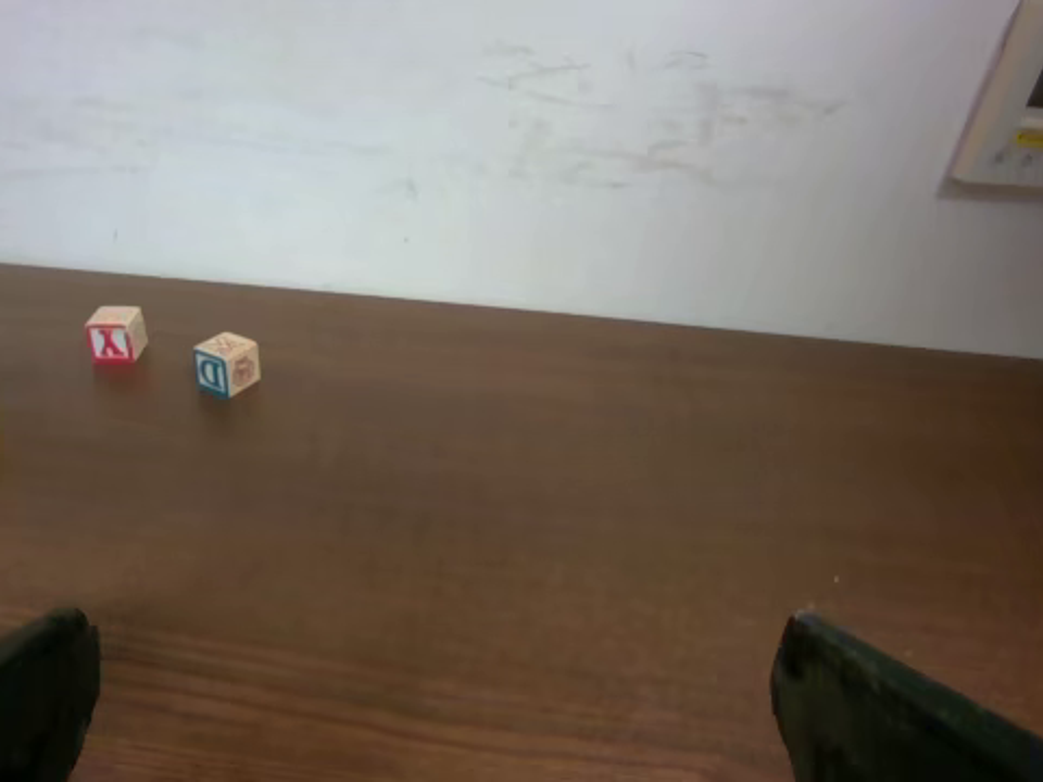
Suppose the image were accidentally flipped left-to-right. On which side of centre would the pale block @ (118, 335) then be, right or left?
right
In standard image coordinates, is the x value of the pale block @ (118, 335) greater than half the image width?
no
